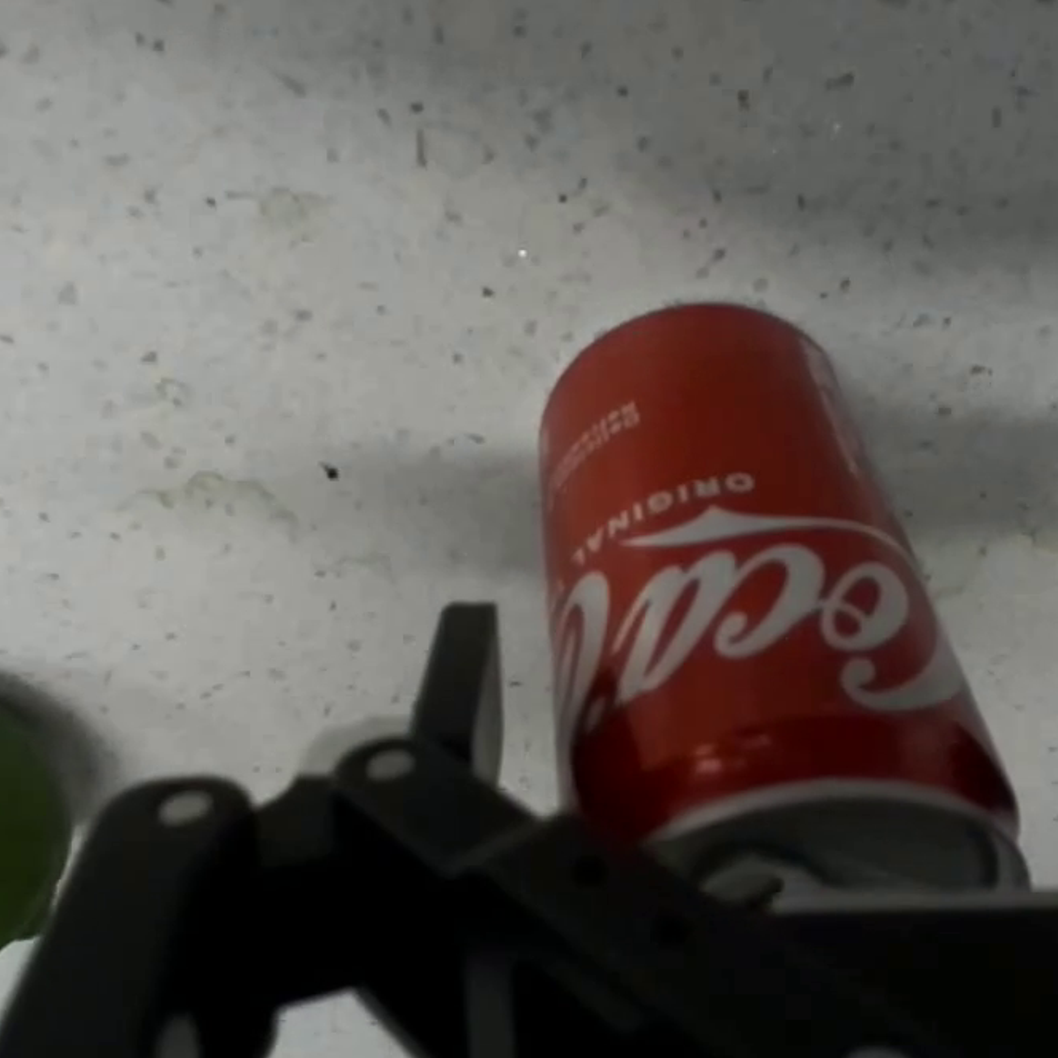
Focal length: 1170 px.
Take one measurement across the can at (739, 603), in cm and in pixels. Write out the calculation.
Actual size: about 5.3 cm
Endpoints: (551, 618), (924, 590)
Size in pixels = sqrt((924 - 551)^2 + (618 - 590)^2) = 374 px
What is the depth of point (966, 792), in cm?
13.6
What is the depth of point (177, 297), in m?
0.191
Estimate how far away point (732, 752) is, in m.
0.135
